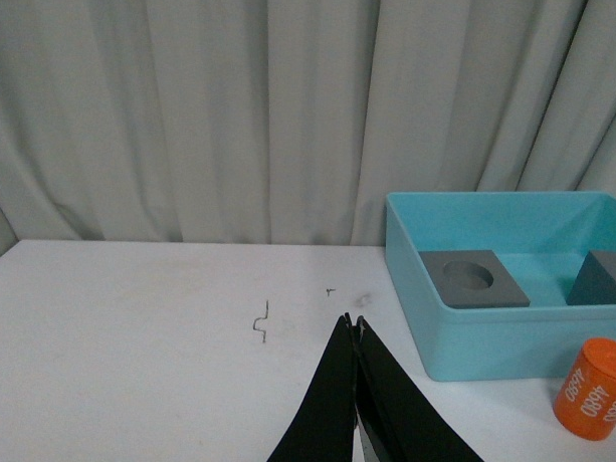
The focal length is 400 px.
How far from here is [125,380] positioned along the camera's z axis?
39.7 cm

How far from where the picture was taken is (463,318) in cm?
34.0

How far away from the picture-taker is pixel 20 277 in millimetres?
536

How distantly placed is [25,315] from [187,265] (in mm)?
198

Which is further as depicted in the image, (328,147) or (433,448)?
(328,147)

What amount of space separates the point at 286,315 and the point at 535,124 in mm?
396

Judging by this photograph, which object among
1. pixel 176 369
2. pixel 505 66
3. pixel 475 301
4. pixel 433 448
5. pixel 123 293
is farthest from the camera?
pixel 123 293

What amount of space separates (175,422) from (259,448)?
0.271 feet

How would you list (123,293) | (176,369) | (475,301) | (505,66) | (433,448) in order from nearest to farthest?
(433,448)
(475,301)
(176,369)
(505,66)
(123,293)

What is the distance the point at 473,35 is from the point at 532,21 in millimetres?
62

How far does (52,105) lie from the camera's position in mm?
490

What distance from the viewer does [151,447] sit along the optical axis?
337 millimetres

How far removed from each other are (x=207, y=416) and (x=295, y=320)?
147mm

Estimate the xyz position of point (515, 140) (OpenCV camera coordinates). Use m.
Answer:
(0.264, -0.116, 0.510)

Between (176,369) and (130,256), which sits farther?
(130,256)

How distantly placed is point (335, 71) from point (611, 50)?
30.7 centimetres

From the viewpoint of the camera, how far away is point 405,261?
17.97 inches

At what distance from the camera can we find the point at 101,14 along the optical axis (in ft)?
1.401

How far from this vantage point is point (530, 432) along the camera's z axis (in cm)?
35.1

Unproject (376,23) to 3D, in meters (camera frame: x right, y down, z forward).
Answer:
(0.075, -0.228, 0.440)

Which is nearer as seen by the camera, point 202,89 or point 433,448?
point 433,448

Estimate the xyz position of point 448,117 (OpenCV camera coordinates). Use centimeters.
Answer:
(17.1, -13.8, 48.7)

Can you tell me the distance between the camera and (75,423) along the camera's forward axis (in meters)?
0.356
